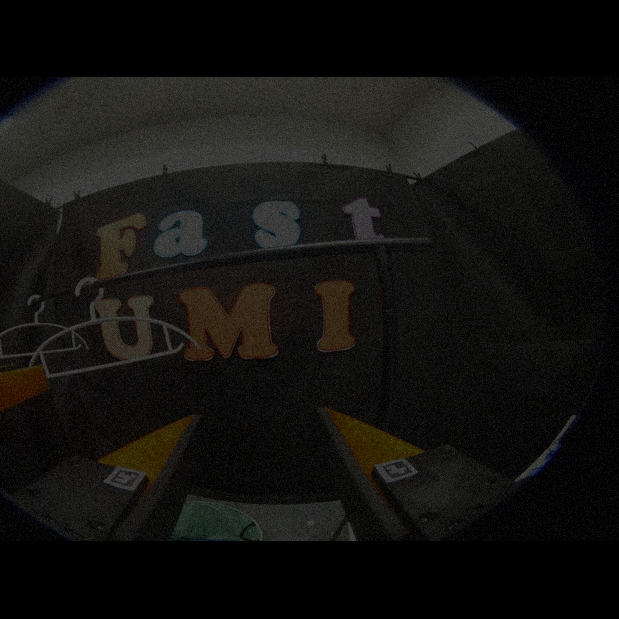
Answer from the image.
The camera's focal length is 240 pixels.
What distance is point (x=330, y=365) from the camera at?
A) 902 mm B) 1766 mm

A)

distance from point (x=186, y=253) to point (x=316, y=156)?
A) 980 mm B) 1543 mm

A)

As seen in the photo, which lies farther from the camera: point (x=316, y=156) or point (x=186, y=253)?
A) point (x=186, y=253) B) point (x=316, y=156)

B)

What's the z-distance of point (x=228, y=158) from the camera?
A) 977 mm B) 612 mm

A)

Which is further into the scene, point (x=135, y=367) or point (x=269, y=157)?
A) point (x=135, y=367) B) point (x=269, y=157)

B)

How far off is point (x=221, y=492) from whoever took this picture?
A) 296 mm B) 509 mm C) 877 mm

C)

